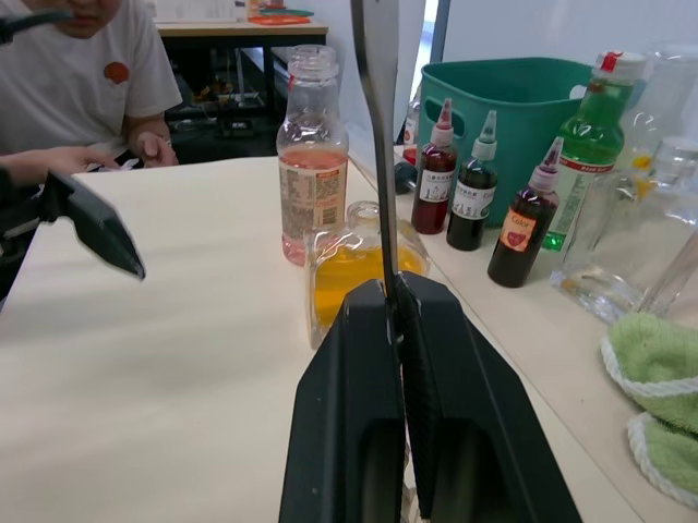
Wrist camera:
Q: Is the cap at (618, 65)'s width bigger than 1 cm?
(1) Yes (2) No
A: 1
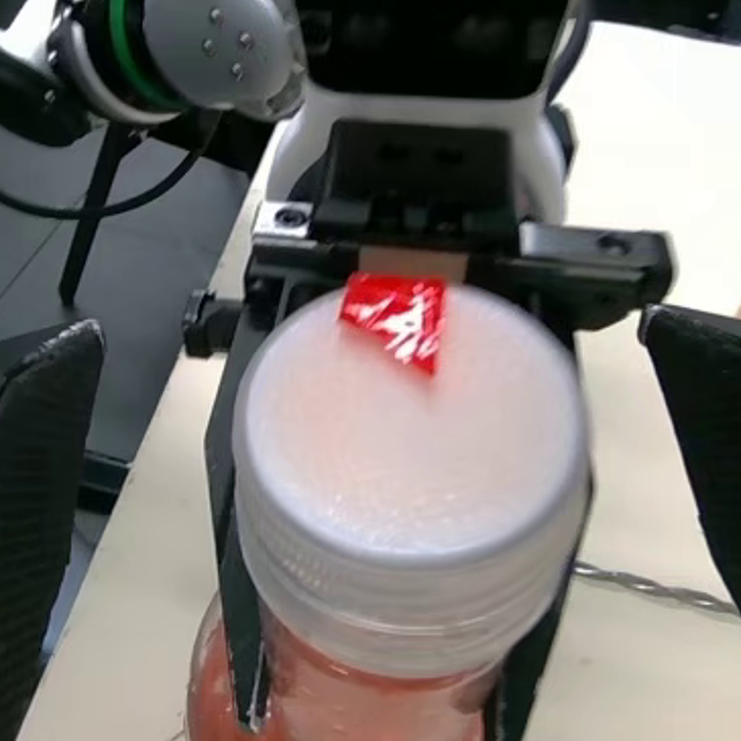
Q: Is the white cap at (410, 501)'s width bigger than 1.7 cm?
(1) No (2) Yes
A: 2
